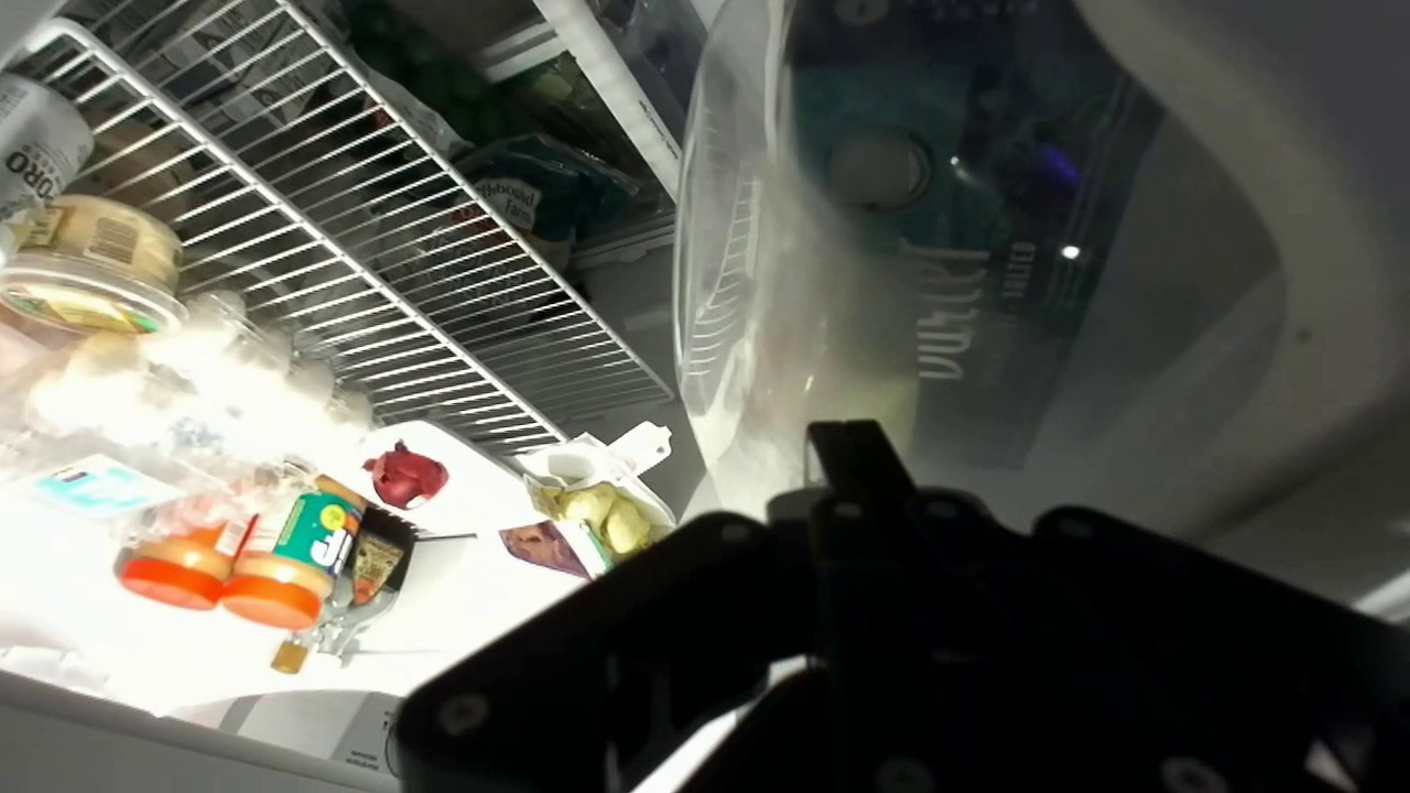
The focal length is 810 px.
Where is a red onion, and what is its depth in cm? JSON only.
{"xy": [407, 476], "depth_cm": 83.6}
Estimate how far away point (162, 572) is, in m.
0.815
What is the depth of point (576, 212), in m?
1.058
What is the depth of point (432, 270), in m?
0.973
